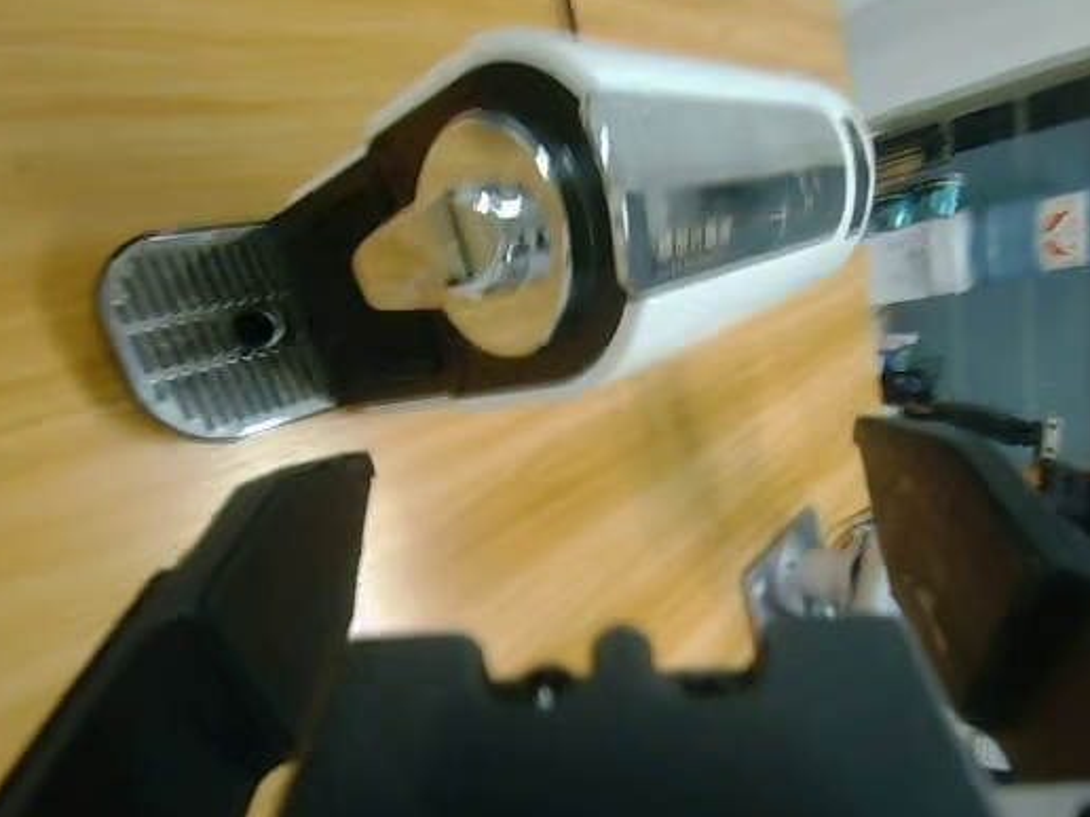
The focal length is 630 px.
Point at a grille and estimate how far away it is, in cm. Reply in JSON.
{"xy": [205, 330], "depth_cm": 25.6}
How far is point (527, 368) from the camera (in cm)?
20.8
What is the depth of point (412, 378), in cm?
25.5
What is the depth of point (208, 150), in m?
0.276
